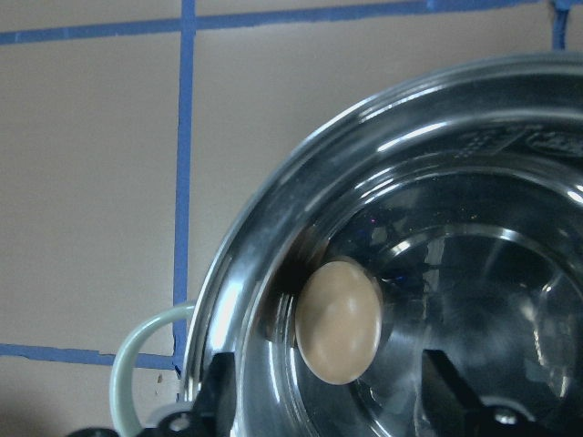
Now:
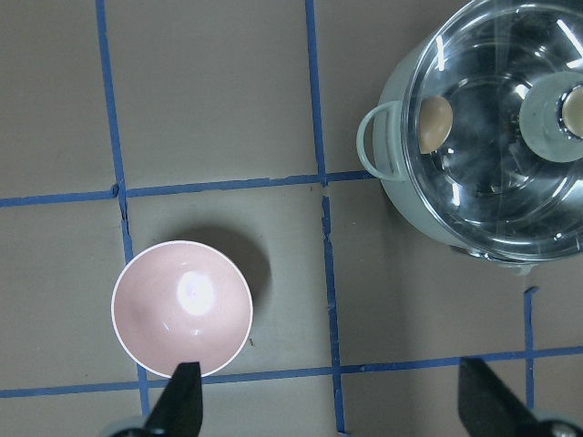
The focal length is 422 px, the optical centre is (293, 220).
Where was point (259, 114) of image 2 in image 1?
[94, 246]
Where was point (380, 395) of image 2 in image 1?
out of view
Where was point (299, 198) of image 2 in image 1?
[140, 391]
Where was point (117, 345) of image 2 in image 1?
out of view
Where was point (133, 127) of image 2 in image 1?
out of view
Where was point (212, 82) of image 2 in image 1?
[34, 191]
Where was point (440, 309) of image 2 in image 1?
out of view
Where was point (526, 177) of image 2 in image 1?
out of view
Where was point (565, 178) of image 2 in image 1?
out of view
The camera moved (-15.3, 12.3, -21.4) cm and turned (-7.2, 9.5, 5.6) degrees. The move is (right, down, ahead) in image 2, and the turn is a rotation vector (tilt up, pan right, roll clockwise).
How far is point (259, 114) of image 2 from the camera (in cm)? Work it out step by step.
In image 1: (94, 246)
Lens distortion: small
Corrected for the turn = (94, 246) rotated by (7.2, -9.5, -5.6) degrees = (2, 218)
Parallax in x = 2 - 259 = -257 px
Pixels from centre = 2 - 293 = -291 px
Depth = (focal length × move right - pixels from centre × move ahead) / parallax = (422 × (-15.3) - (-291) × (-21.4)) / (-257) = (-6456.6 - 6227.4) / (-257) = -12684 / (-257) = 49.4 cm
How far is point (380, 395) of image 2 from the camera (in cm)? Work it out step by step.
In image 1: out of view, so can't triangulate
Depth ≈ 52.7 cm
